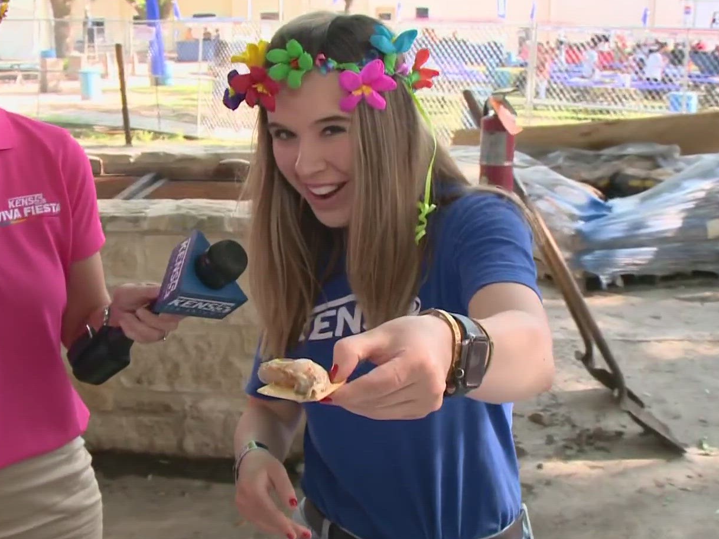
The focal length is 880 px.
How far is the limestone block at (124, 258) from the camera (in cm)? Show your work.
Edges: (107, 235), (151, 281)
Physical size ≈ 26.6 cm
Apparent size = √((151 - 107)² + (281 - 235)²) = 64 px
Depth = focal length × physical size / apparent size = 880 × 26.6 / 64 = 365.8 cm
